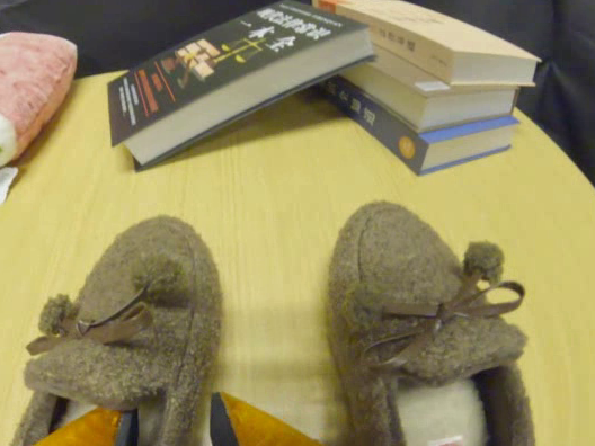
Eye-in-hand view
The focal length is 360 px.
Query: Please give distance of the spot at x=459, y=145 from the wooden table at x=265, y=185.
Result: 20.7 cm
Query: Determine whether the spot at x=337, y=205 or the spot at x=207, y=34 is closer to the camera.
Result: the spot at x=337, y=205
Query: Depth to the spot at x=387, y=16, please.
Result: 33.3 cm
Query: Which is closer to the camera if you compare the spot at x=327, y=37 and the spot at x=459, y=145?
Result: the spot at x=327, y=37
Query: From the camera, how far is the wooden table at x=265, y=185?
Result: 30.9 cm
